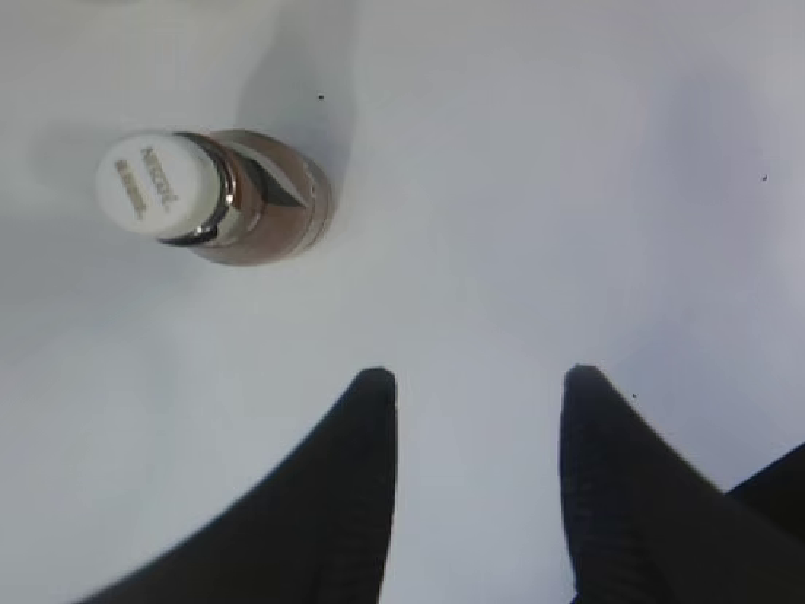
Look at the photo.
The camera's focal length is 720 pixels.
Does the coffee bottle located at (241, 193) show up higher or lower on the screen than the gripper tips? Higher.
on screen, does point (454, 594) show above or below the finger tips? Below.
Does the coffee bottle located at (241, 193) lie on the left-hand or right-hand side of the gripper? Left.
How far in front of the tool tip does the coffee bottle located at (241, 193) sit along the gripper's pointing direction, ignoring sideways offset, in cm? 12.8 cm.
